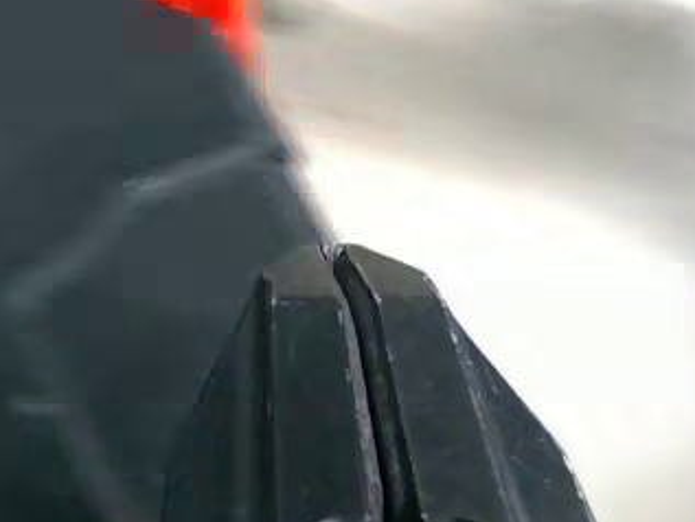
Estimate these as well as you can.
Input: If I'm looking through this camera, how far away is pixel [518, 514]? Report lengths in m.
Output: It's 0.063 m away.
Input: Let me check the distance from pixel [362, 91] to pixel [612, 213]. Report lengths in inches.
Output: That's roughly 3.1 in.
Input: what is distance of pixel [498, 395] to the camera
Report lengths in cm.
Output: 7.3 cm from the camera.
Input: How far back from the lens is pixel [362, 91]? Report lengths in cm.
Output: The depth is 25.3 cm.
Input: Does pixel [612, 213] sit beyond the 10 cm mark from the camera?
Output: Yes
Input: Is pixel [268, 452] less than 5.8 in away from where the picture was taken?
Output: Yes
